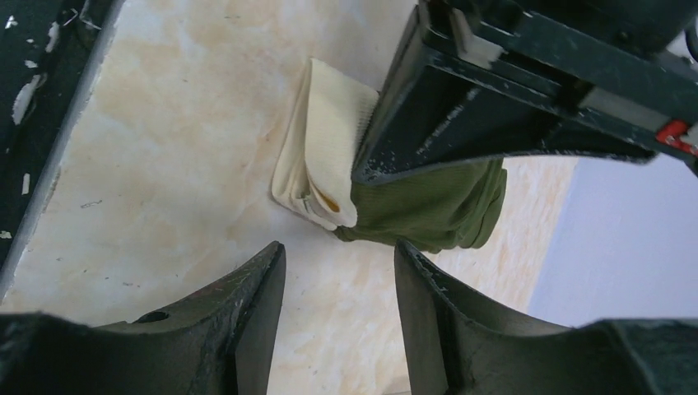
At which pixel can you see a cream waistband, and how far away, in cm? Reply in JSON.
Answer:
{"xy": [325, 152], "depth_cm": 15.8}

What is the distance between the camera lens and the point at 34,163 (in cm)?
10.0

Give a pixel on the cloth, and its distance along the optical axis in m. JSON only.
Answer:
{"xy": [428, 202], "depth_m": 0.207}

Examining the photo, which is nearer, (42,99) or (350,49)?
(42,99)

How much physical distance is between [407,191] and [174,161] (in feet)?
0.40

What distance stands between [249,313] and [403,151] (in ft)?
0.33

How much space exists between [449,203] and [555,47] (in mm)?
126

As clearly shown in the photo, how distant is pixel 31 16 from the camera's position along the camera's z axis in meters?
0.09

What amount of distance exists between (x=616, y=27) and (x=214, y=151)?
13.6 cm

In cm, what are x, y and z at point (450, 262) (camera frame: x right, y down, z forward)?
(9.4, 5.9, 33.1)

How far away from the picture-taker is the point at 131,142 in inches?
4.56

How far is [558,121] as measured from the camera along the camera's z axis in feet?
0.43

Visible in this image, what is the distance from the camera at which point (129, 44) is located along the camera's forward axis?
109 millimetres

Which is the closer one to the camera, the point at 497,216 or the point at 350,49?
the point at 350,49

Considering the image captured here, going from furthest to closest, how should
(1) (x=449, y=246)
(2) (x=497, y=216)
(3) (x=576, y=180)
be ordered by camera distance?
(3) (x=576, y=180), (2) (x=497, y=216), (1) (x=449, y=246)

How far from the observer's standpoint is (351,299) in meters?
0.23

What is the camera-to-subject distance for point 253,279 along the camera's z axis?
10.0 cm

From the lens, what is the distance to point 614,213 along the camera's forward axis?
0.62 m

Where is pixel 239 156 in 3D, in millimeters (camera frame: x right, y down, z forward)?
(-45, -18, 146)
